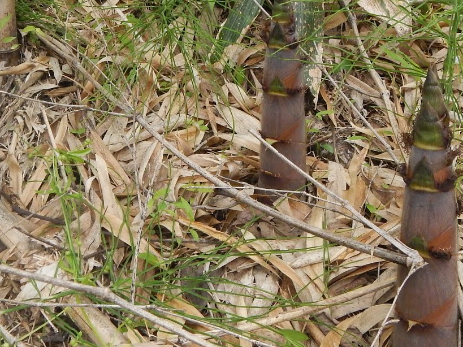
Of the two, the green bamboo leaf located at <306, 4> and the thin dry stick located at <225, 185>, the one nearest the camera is the thin dry stick.
